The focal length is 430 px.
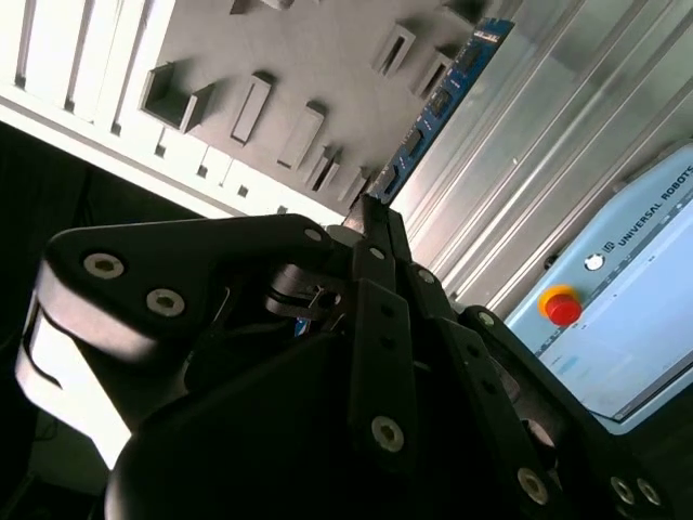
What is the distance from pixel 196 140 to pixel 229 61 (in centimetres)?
7.6

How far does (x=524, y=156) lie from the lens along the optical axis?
1.220ft

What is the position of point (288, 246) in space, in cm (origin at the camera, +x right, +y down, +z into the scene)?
(-1.4, -0.2, 10.5)

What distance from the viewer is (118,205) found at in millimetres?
1271

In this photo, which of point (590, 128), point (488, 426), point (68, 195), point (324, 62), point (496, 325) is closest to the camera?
point (488, 426)

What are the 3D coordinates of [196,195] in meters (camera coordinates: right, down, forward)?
(-0.139, -0.057, 0.400)

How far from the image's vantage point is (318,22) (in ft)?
1.041

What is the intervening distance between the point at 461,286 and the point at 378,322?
1.215ft

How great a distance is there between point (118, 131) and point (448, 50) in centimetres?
28.7

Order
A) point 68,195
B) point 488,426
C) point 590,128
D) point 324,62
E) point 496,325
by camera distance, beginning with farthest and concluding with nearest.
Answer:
1. point 68,195
2. point 590,128
3. point 324,62
4. point 496,325
5. point 488,426

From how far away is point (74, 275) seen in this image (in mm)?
69

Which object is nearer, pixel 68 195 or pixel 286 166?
pixel 286 166

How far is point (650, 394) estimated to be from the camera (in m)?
0.476

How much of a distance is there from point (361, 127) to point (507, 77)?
122 millimetres

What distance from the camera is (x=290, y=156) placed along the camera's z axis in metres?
0.363

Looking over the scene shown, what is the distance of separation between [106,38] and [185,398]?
0.367 metres

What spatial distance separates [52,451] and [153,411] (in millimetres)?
2202

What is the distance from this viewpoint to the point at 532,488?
68 mm

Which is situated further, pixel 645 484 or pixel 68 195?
pixel 68 195

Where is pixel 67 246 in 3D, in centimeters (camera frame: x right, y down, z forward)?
(-4.8, -0.2, 7.4)

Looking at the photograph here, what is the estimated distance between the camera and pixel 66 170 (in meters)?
1.207

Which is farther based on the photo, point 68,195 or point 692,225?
point 68,195

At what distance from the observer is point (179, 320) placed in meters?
0.072
